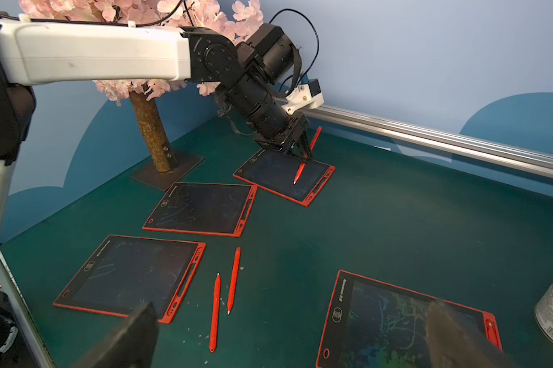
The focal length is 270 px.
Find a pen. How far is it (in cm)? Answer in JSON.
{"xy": [234, 274], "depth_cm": 48.4}
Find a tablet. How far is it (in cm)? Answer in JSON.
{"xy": [374, 354], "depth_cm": 37.2}
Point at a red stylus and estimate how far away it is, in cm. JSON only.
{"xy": [216, 305], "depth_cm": 44.4}
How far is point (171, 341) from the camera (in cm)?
40.7
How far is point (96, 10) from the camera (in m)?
0.47
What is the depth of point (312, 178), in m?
0.67
